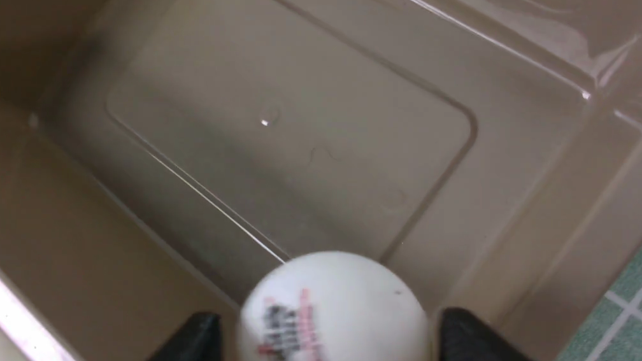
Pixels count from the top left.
> Distance of the spot at pixel column 1, row 77 from the lens in centimeters?
30.3 centimeters
> Find the depth of the spot at pixel column 247, row 120. Report lengths in centimeters.
28.9 centimeters
> is the spot at pixel column 510, row 24 further away than 20 centimeters from cam
(yes/no)
yes
